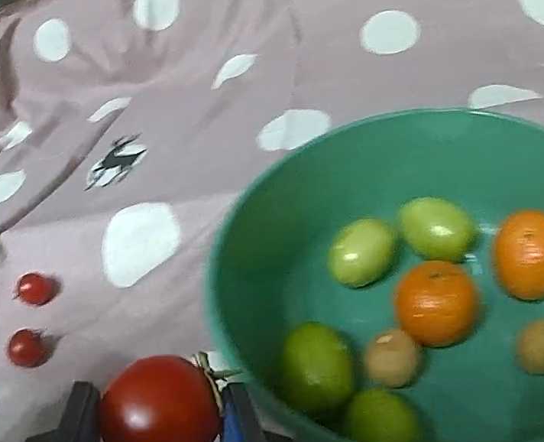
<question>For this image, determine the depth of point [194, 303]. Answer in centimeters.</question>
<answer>28.7</answer>
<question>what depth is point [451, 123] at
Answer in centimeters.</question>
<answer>25.7</answer>
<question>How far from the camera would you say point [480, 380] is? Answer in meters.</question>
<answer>0.206</answer>
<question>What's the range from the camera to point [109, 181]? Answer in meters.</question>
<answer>0.462</answer>
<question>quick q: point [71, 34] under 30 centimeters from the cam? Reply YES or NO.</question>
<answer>NO</answer>
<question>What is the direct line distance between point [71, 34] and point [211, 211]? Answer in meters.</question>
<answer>0.490</answer>
